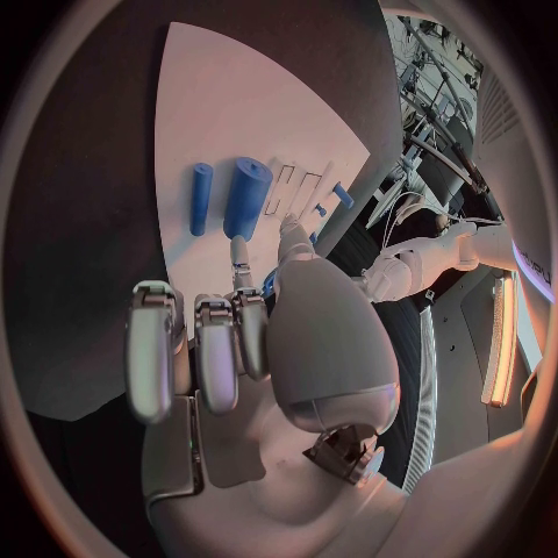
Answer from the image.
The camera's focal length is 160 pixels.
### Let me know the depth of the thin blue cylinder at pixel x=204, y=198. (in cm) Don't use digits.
eleven centimetres

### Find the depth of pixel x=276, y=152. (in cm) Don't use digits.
fourteen centimetres

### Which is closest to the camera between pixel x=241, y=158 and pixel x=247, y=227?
pixel x=241, y=158

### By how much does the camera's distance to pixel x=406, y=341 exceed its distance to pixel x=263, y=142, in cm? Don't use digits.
one hundred forty-two centimetres

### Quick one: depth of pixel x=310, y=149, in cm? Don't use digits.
sixteen centimetres

